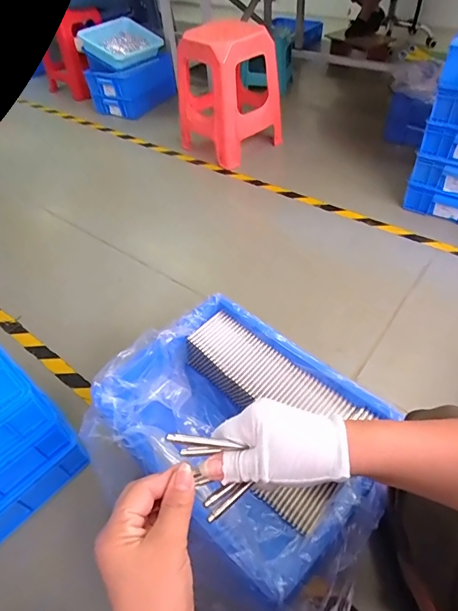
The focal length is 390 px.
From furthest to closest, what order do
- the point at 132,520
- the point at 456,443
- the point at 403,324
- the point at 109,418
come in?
the point at 403,324, the point at 109,418, the point at 456,443, the point at 132,520

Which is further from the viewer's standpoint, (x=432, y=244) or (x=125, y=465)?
(x=432, y=244)

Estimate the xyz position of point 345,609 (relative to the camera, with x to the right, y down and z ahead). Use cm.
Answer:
(20.1, 52.4, 67.5)

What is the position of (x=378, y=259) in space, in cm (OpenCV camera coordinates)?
(48.4, -14.8, 126.5)

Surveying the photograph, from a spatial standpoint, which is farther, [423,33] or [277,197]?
[423,33]

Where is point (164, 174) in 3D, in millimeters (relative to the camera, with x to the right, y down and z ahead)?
(-272, -548, 1640)

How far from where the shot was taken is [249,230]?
157.5 centimetres

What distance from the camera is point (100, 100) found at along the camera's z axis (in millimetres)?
1978

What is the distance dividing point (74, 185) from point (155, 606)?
5.557ft

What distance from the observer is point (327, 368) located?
64.0cm

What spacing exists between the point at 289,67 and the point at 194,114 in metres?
0.743

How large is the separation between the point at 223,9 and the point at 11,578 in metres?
2.432

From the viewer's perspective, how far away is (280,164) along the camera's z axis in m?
1.720

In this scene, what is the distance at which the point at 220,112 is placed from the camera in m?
1.473

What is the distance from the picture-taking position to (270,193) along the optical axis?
148.1 cm

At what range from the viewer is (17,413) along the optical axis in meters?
0.668

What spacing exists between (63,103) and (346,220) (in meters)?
1.822

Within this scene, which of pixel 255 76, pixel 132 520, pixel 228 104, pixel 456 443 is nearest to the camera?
pixel 132 520

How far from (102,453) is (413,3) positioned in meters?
2.433

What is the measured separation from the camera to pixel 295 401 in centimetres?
64.9

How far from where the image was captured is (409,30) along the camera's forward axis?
2.172 m

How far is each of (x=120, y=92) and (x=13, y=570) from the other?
1914 mm

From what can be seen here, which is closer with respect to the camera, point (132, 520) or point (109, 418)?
point (132, 520)
